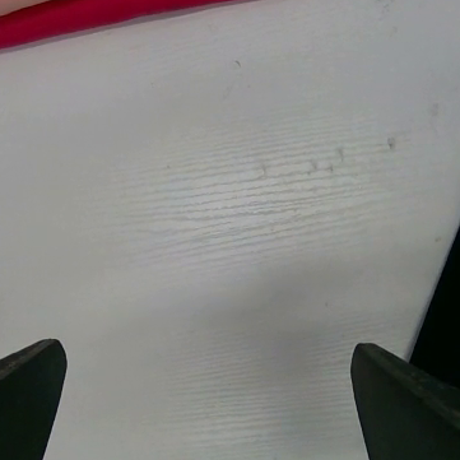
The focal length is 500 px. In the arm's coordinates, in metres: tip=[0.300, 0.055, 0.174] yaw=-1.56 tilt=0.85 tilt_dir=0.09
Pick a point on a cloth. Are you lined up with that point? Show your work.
Cloth: pixel (45, 24)
Where the gripper would land, going straight down: (241, 312)
Error right in the picture ≈ -0.115 m
Error up in the picture ≈ 0.171 m
Picture right, in the arm's axes = (cos(yaw), sin(yaw)) = (cos(-1.56), sin(-1.56)) = (0.011, -1.000)
Picture up, in the arm's axes = (-sin(yaw), cos(yaw)) = (1.000, 0.011)
Move = error right × picture right + error up × picture up = -0.115 × (0.011, -1.000) + 0.171 × (1.000, 0.011) = (0.170, 0.117) m
Target = tip + move = (0.300, 0.055) + (0.170, 0.117) = (0.470, 0.172) m
Length of the move = √(0.170² + 0.117²) = 0.206 m
Lined up (within 0.02 m)? 0.206 ≥ 0.02, so no
